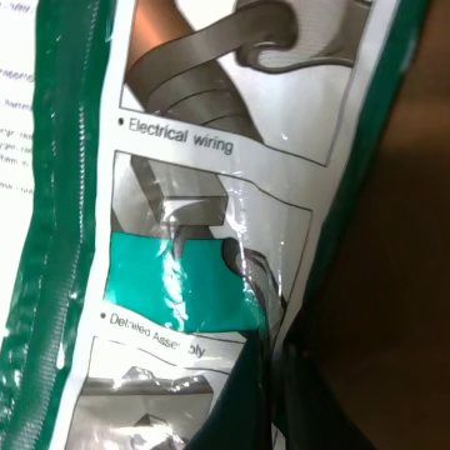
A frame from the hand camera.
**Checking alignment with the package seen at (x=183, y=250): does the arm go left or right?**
left

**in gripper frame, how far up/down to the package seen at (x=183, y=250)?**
up: 2.8 cm

